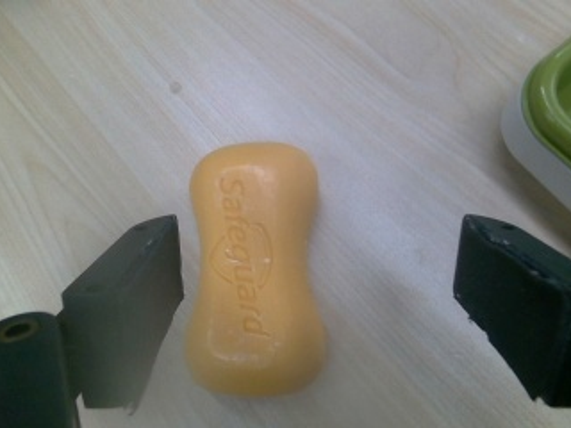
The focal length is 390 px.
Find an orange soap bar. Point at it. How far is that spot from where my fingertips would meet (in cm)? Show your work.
Where the fingertips would meet: at (315, 236), depth ≈ 11.2 cm
Orange soap bar: at (256, 341), depth ≈ 12.6 cm
Ahead = object depth - fingertip depth = 12.6 - 11.2 = 1.4 cm
Right of the fingertips ≈ -1.8 cm
Down from the fingertips ≈ 3.5 cm
Total distance = sqrt(ahead^2 + right^2 + down^2) = sqrt(1.4^2 + (-1.8)^2 + 3.5^2) = 4.2 cm
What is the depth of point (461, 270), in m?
0.096
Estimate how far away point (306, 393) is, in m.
0.149
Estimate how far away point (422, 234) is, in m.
0.157
